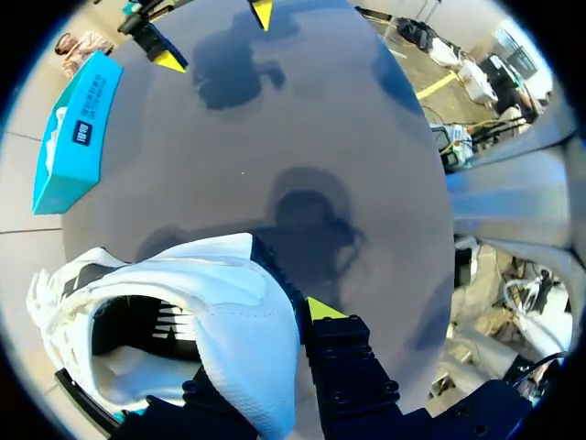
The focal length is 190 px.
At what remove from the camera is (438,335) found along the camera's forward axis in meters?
0.238

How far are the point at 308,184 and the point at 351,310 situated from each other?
180 millimetres

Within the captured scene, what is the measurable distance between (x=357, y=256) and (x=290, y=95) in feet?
0.798

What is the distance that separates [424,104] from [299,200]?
4.778ft

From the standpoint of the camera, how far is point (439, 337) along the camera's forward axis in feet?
0.781

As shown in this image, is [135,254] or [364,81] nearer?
[364,81]

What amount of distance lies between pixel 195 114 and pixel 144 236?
21.3 centimetres

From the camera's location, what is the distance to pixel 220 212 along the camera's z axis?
244mm

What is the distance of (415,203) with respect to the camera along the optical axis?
23.4cm

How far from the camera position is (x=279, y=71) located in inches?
9.24

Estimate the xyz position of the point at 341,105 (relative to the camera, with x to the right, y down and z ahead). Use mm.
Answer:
(71, -170, 234)

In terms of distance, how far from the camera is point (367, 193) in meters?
0.237

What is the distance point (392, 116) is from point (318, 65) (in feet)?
0.471

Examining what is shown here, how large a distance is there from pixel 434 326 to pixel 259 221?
0.348 metres

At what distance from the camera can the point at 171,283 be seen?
0.232ft

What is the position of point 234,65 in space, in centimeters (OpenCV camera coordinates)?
(-9.7, -27.1, 23.7)

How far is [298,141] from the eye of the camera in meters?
0.238

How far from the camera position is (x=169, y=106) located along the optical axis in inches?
9.56

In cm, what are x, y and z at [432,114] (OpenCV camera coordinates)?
(102.4, -80.1, 95.4)
